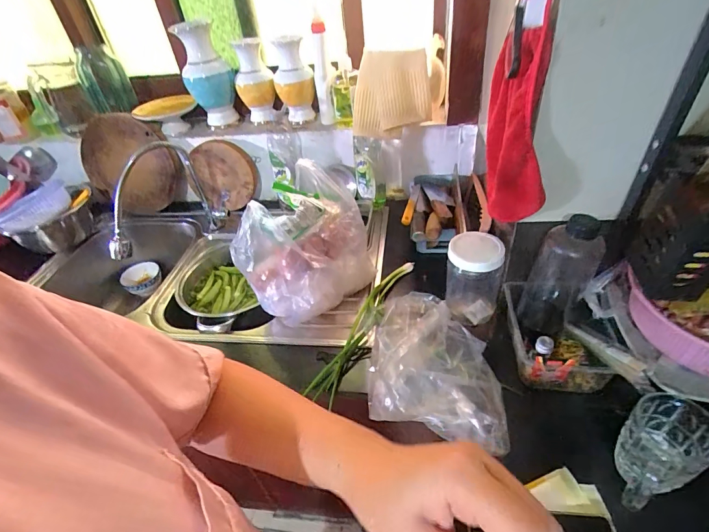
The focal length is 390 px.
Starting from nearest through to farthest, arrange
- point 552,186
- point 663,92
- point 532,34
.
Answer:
point 532,34
point 663,92
point 552,186

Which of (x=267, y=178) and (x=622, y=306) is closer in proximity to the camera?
(x=622, y=306)

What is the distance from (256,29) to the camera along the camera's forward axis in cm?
104.3

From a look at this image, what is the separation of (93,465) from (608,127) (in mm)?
630

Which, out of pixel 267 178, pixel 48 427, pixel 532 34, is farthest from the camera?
pixel 267 178

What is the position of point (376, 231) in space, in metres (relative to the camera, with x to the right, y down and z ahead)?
(0.061, -0.092, 1.041)

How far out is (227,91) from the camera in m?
1.01

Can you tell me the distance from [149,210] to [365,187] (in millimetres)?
649

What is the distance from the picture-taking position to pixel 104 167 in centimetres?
108.3

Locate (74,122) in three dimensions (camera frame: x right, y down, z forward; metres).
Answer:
(-0.793, -0.405, 1.091)

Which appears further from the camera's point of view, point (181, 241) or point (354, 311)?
point (181, 241)

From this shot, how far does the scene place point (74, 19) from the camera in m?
1.04

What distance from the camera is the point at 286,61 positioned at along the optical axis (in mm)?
990

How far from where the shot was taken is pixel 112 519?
17.1cm

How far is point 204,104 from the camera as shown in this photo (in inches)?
41.67

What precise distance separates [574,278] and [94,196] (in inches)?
49.47

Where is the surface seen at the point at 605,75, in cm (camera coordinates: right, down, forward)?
(30.5, -23.2, 46.9)

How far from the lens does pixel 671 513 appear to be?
0.53 m

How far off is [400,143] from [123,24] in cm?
83.7

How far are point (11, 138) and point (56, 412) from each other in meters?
1.35

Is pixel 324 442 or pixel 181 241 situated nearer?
pixel 324 442

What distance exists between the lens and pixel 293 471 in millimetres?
297

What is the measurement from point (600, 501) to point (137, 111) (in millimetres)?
1250
